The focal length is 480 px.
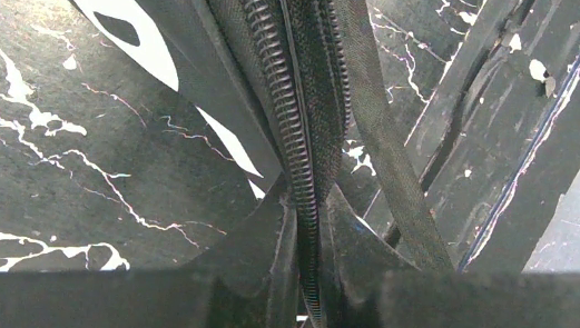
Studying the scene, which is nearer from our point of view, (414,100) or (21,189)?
(21,189)

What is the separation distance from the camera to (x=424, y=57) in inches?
11.86

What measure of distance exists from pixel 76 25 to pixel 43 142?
2.41 inches

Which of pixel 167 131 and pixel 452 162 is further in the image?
pixel 452 162

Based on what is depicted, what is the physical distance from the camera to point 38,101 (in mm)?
240

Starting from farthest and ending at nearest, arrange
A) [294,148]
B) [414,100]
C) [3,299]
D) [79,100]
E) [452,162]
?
[452,162], [414,100], [79,100], [294,148], [3,299]

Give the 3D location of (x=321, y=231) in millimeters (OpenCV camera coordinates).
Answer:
(7, 14, 99)

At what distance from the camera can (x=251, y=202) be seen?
0.291m

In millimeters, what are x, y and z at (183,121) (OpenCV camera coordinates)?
(-58, -23, 265)

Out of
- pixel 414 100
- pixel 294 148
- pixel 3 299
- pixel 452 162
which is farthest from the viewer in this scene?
pixel 452 162

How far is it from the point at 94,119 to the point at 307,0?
7.03 inches

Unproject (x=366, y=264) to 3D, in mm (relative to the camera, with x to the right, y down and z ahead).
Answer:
(13, 16, 81)

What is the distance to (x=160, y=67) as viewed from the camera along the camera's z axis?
25.3cm

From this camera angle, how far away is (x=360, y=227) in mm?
101

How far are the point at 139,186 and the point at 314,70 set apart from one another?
18.1cm

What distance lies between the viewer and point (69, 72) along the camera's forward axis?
24.1 centimetres

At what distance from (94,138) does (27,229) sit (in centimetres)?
5.8

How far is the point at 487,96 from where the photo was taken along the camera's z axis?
33.0cm

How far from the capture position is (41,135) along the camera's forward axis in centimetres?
24.5

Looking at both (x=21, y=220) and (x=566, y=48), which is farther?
(x=566, y=48)

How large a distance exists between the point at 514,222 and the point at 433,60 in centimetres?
14.9

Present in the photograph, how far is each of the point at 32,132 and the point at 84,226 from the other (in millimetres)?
56

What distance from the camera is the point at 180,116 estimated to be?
0.866 feet
